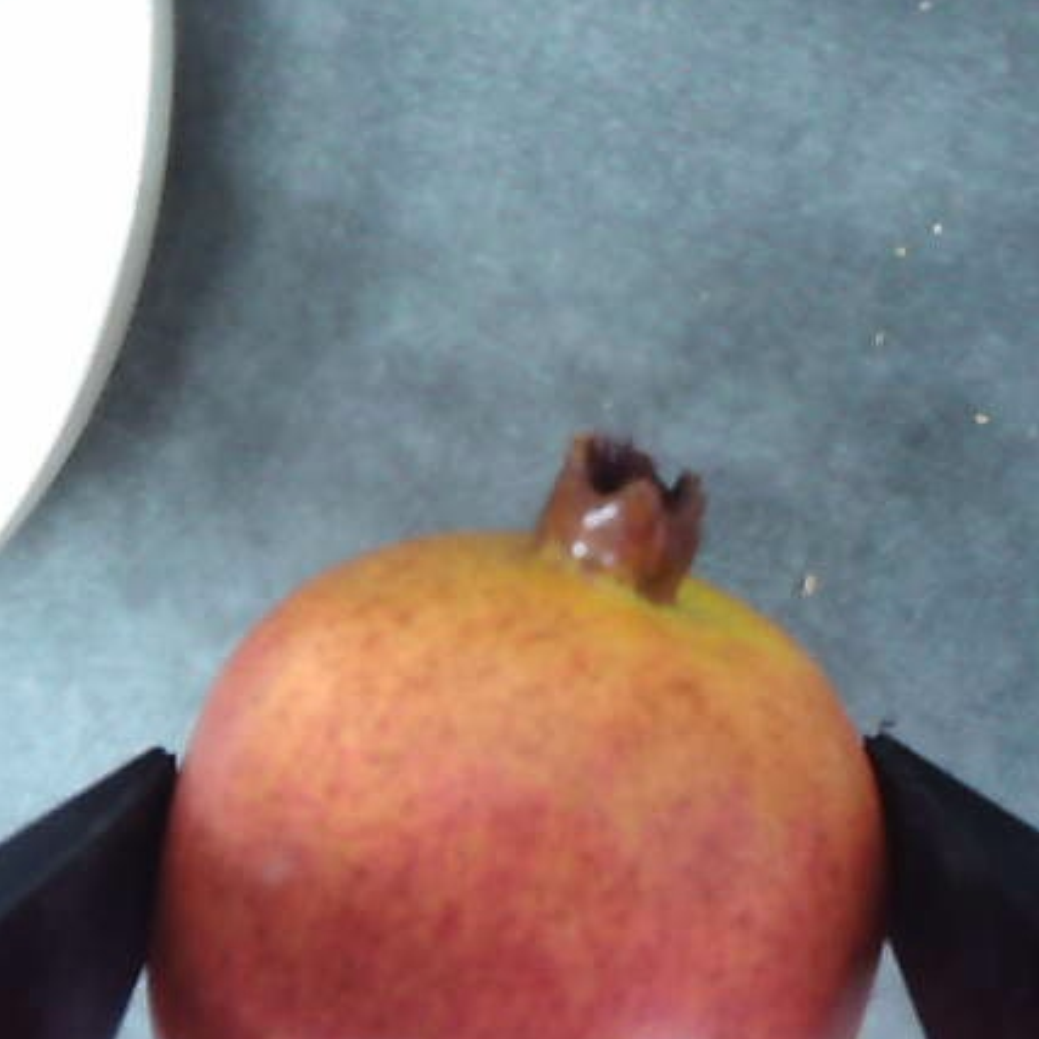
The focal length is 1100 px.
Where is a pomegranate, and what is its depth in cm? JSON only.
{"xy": [521, 789], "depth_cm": 8.8}
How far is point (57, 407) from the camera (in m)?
0.134
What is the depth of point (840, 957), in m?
0.093
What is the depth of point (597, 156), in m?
0.143
